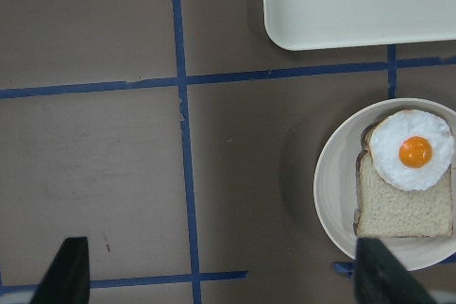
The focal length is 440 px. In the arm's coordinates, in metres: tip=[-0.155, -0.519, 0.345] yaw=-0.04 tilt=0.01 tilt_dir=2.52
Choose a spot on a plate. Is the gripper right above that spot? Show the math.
Plate: pixel (334, 175)
Spot straight below the gripper: (199, 110)
Offset right in the image ≈ 0.157 m
Offset up in the image ≈ -0.076 m
Image right, in the arm's axes = (cos(yaw), sin(yaw)) = (cos(-0.04), sin(-0.04)) = (0.999, -0.040)
Image up, in the arm's axes = (-sin(yaw), cos(yaw)) = (0.040, 0.999)
Move = offset right × image right + offset up × image up = 0.157 × (0.999, -0.040) + (-0.076) × (0.040, 0.999) = (0.154, -0.082) m
Target = tip + move = (-0.155, -0.519) + (0.154, -0.082) = (-0.001, -0.601) m
Length of the move = √(0.154² + (-0.082)²) = 0.174 m
Lined up (within 0.02 m)? 0.174 ≥ 0.02, so no
